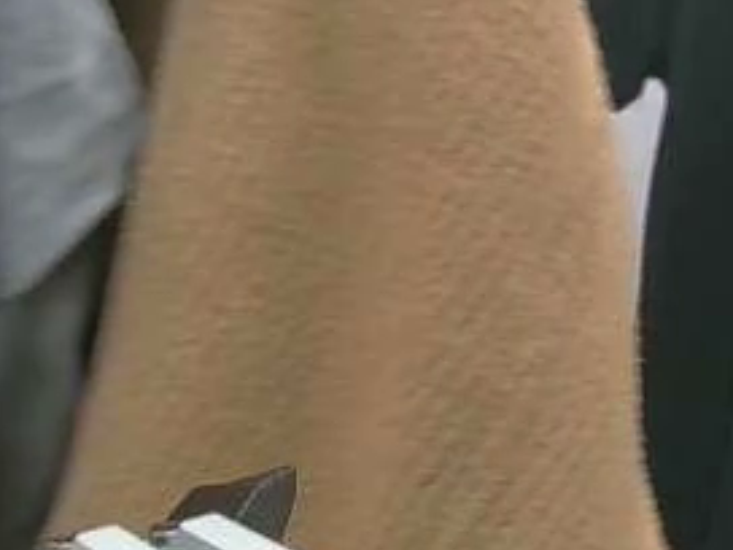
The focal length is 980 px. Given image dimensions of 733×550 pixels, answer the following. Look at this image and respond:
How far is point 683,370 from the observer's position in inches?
26.08

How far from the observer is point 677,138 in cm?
63.1

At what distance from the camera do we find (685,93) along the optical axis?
625 millimetres

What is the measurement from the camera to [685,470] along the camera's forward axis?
0.674 meters

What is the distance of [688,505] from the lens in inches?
26.66

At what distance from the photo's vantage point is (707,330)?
64.4 centimetres

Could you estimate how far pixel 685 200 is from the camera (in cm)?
64.0

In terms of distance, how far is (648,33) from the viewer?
650 mm
